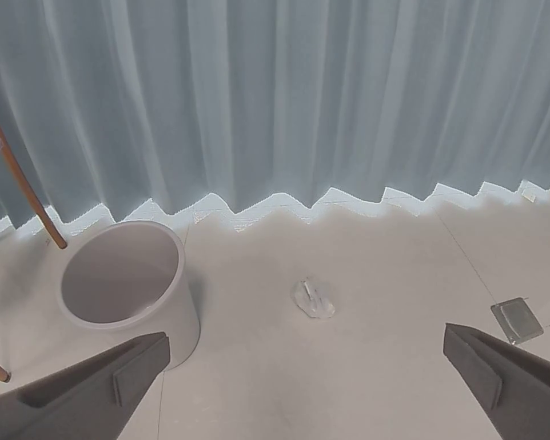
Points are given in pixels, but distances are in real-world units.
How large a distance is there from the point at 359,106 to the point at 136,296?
70.2cm

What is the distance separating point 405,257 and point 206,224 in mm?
561

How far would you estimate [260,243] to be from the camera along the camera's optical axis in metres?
0.794

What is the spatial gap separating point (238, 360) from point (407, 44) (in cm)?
75.5

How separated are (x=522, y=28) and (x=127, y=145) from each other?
3.615 feet

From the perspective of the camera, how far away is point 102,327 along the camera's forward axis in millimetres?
377

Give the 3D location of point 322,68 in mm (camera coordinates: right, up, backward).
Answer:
(99, 326, -583)

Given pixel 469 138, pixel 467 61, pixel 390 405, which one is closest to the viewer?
pixel 390 405

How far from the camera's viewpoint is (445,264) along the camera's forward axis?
689mm

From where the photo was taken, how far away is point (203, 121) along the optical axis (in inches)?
29.21

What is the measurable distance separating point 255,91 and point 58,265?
0.721m

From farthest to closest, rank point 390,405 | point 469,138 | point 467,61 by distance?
point 469,138 > point 467,61 > point 390,405

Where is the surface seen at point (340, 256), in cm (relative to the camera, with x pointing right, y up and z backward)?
(16.6, -9.6, -74.6)

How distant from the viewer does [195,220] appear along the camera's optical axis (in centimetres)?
87.1

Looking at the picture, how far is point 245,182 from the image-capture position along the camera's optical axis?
803mm

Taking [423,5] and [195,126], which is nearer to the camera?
[423,5]

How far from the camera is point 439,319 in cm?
58.0

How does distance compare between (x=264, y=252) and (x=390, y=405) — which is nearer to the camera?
(x=390, y=405)

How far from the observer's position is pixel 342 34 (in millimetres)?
580

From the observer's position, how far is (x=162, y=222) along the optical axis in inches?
34.04

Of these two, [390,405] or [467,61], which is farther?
[467,61]

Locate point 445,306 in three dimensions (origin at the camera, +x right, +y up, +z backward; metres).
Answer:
(0.384, -0.206, -0.602)

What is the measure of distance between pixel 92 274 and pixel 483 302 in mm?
837
